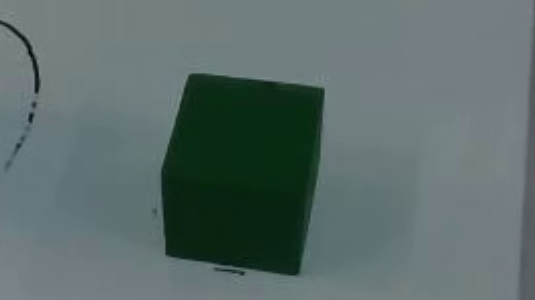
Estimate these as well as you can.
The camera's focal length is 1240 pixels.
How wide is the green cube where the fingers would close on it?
Roughly 5.0cm.
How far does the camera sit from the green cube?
Roughly 41.0cm.
